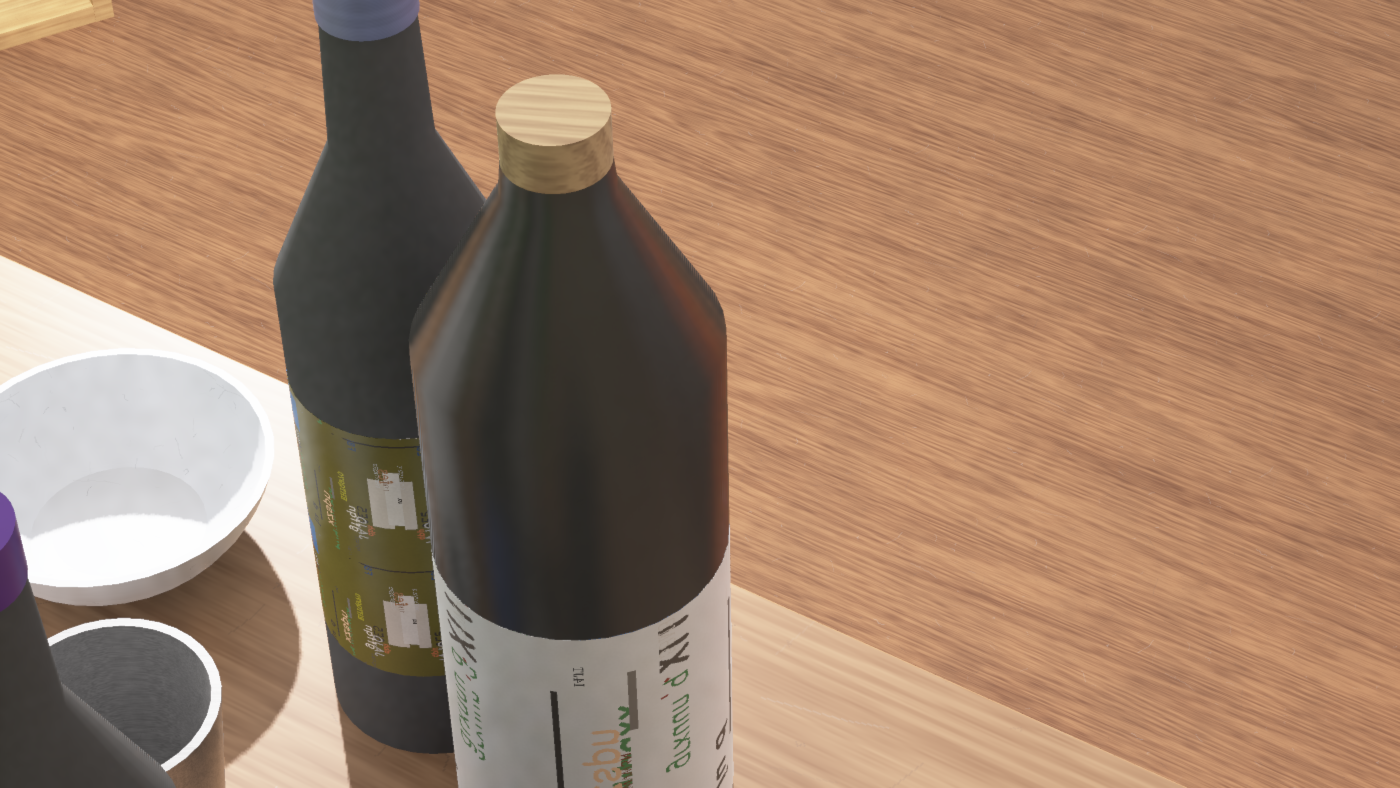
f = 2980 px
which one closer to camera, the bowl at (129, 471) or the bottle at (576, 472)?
the bottle
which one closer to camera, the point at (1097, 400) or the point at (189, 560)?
the point at (189, 560)
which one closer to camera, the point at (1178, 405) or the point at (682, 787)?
the point at (682, 787)
